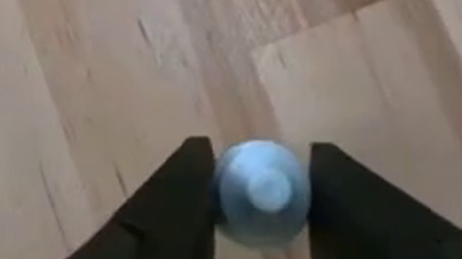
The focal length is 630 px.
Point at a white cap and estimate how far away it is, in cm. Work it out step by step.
Pixel: (262, 189)
Edge pixels: (263, 141), (263, 246)
Span in pixels = 246 − 141 = 105 px
Physical span ≈ 1.6 cm
Distance from the camera = focal length × physical span / span in pixels = 630 × 1.6 / 105 = 9.6 cm
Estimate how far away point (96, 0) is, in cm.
14.2
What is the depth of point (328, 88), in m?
0.14
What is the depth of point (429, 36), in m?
0.14
